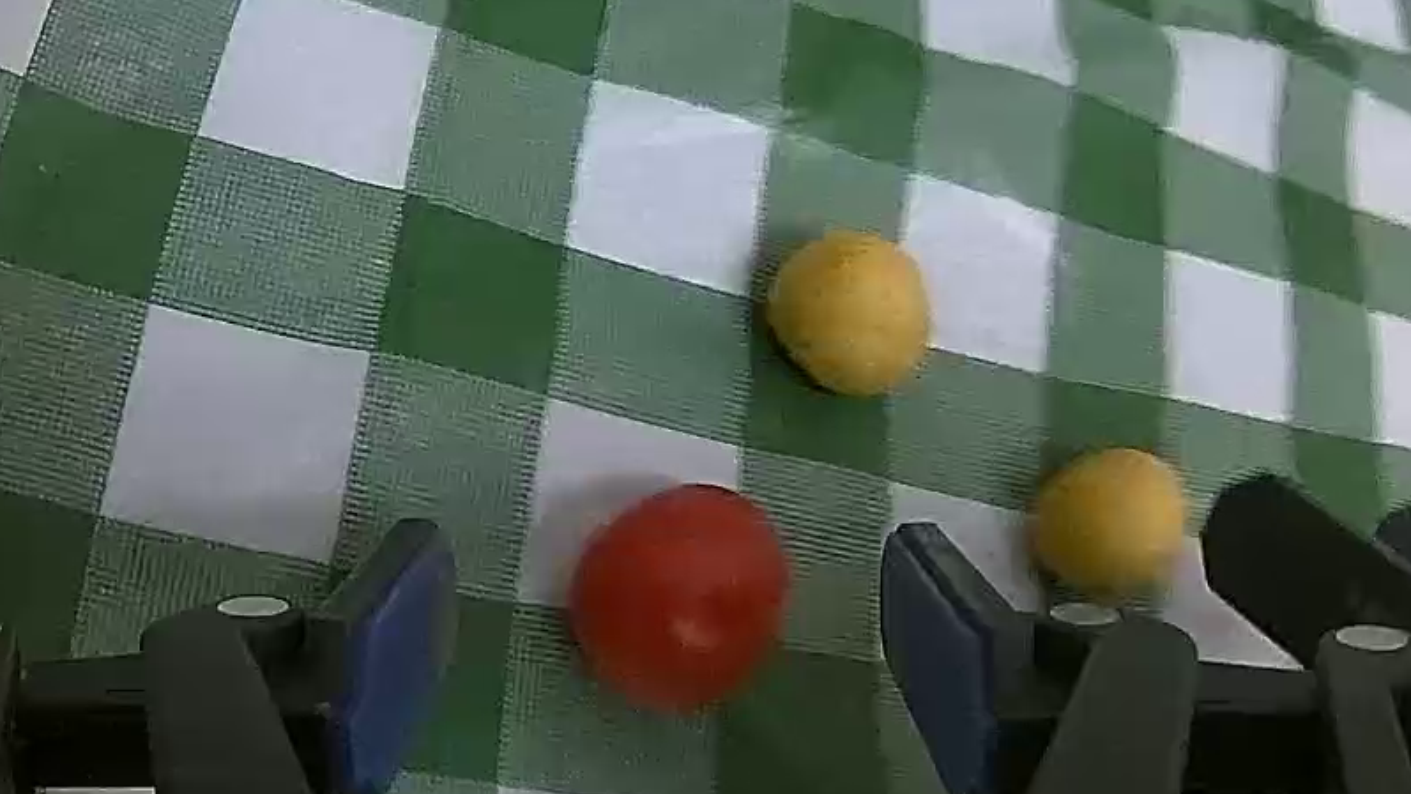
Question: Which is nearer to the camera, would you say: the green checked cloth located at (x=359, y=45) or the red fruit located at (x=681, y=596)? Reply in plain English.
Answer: The nearer to the camera, of the green checked cloth located at (x=359, y=45) and the red fruit located at (x=681, y=596), is the red fruit.

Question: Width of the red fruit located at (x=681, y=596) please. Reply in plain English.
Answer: The estimated width of the red fruit located at (x=681, y=596) is 3.1 centimeters.

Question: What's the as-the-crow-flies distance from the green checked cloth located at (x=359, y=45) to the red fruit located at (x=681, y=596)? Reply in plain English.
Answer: The green checked cloth located at (x=359, y=45) and the red fruit located at (x=681, y=596) sit about 10.1 centimeters from each other.

